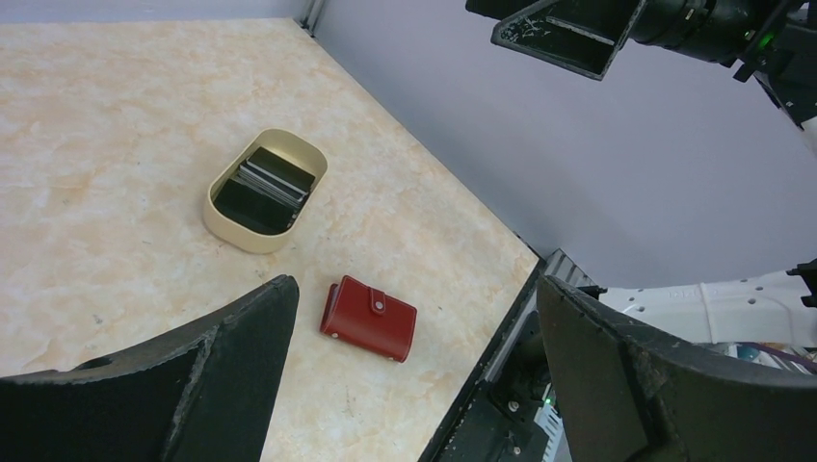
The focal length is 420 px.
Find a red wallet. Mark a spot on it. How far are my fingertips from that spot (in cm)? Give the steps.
Where the fingertips would meet: at (415, 285), depth: about 14.9 cm
Red wallet: at (370, 320), depth: about 48.3 cm
Ahead = object depth - fingertip depth = 48.3 - 14.9 = 33.4 cm
Right of the fingertips: about -5.2 cm
Down from the fingertips: about 8.4 cm
Total distance = sqrt(ahead^2 + right^2 + down^2) = sqrt(33.4^2 + (-5.2)^2 + 8.4^2) = 34.8 cm
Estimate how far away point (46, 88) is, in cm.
47.3
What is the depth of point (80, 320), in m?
0.357
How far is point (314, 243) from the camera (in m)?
0.539
